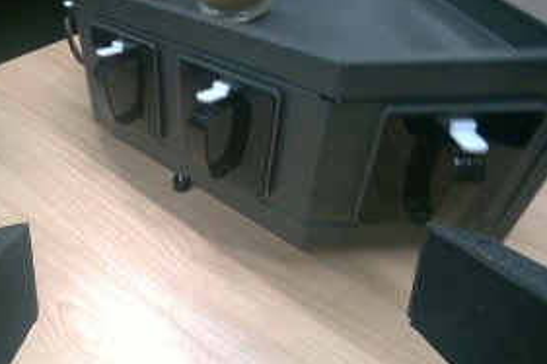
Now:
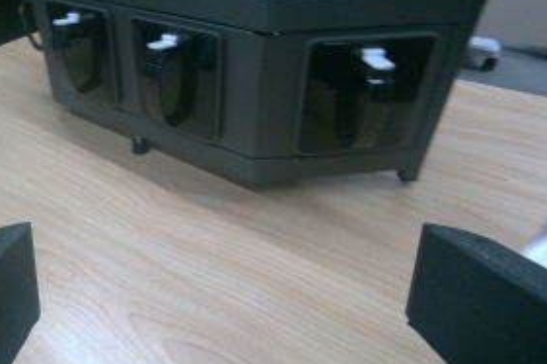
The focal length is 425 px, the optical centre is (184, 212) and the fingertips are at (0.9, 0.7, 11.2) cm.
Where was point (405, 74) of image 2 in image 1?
[501, 151]
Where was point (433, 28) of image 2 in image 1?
[544, 100]
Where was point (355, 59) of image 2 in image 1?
[438, 133]
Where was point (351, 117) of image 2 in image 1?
[424, 186]
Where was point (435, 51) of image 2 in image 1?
[541, 127]
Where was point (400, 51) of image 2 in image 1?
[496, 125]
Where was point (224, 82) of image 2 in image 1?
[279, 142]
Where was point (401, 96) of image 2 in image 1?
[493, 173]
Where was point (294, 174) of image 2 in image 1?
[352, 241]
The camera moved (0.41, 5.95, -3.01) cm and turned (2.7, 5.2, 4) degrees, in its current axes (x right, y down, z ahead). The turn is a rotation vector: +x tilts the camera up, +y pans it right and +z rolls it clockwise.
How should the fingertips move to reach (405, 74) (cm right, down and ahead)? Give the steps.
In image 1: (501, 151)
Lens distortion: small
Corrected for the turn = (501, 151) rotated by (-2.7, -5.2, -4) degrees = (439, 155)
Parallax in y = 155 - 74 = 81 px
Pixels from centre = 155 - 212 = -57 px
Depth = (focal length · move down - pixels from centre · move ahead) / parallax = (425 · 5.95 - (-57) · (-3.01)) / 81 = (2528.75 - 171.57) / 81 = 2357.18 / 81 = 29.1 cm
Right of the camera ≈ 15.3 cm
Down from the camera ≈ -9.5 cm
From the fingertips = (right, down, depth) - fingertips = (15.3, -9.5, 29.1) - (0.9, 0.7, 11.2) = (14.4, -10.2, 17.9) cm
Between the fingers? no
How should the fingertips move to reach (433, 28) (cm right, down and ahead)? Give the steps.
In image 1: (544, 100)
Lens distortion: small
Corrected for the turn = (544, 100) rotated by (-2.7, -5.2, -4) degrees = (472, 106)
Parallax in y = 106 - 28 = 78 px
Pixels from centre = 106 - 212 = -106 px
Depth = (focal length · move down - pixels from centre · move ahead) / parallax = (425 · 5.95 - (-106) · (-3.01)) / 78 = (2528.75 - 319.06) / 78 = 2209.69 / 78 = 28.3 cm
Right of the camera ≈ 16.8 cm
Down from the camera ≈ -12.4 cm
From the fingertips = (right, down, depth) - fingertips = (16.8, -12.4, 28.3) - (0.9, 0.7, 11.2) = (15.9, -13.1, 17.1) cm
Between the fingers? no
